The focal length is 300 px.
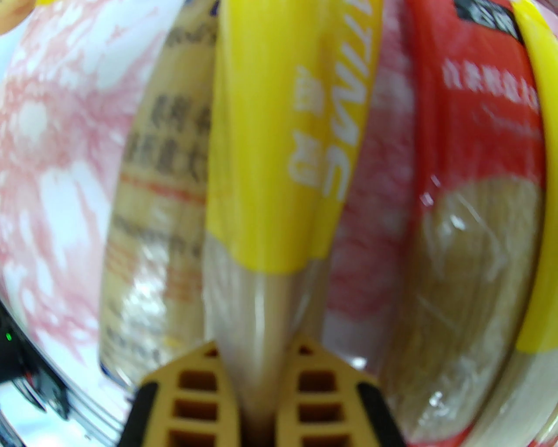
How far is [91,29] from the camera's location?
180 millimetres

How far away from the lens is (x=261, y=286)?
0.060 m

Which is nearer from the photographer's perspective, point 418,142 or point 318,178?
point 318,178

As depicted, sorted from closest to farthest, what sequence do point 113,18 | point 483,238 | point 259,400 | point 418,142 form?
point 259,400 < point 483,238 < point 418,142 < point 113,18

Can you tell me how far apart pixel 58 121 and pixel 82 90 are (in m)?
0.036

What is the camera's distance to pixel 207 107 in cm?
10.8

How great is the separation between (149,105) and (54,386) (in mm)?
273

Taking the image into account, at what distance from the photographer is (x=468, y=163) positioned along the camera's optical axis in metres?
0.078

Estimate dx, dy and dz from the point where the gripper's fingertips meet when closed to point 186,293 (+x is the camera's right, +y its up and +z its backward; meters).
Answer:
(-0.032, 0.016, -0.022)

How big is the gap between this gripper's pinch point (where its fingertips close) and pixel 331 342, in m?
0.043

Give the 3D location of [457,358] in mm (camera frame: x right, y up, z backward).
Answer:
(71, -53, -75)

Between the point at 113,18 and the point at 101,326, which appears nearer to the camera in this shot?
the point at 101,326

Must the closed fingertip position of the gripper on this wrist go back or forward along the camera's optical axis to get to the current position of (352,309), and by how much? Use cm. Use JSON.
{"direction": "forward", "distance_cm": 2.7}

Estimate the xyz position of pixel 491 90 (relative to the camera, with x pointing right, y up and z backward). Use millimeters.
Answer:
(85, 45, -72)

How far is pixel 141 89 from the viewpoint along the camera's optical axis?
0.155 metres

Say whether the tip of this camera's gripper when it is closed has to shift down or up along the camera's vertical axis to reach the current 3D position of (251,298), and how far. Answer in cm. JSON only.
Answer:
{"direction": "up", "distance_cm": 3.0}

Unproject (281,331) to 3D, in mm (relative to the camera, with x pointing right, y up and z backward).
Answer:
(4, -27, -61)

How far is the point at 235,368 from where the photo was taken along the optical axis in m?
0.061

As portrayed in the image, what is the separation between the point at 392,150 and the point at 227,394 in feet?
0.358

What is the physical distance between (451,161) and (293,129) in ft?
0.201

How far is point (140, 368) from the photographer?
0.388 ft

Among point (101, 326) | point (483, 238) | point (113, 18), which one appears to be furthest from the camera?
point (113, 18)

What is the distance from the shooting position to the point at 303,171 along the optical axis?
61 millimetres

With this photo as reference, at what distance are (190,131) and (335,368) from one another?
9.7cm

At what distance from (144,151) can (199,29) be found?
0.061 metres

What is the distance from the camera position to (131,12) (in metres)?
0.165
